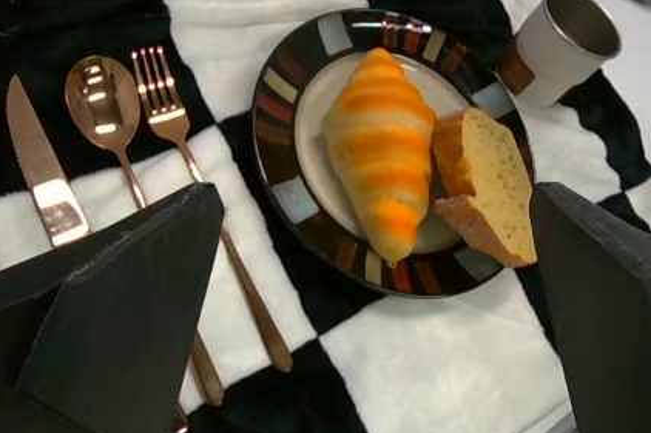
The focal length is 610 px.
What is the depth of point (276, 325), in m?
0.348
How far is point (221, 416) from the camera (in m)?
0.311
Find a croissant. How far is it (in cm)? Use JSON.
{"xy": [380, 120], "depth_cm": 38.5}
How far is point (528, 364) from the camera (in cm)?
41.0
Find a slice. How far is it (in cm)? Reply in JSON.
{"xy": [478, 159], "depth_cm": 39.3}
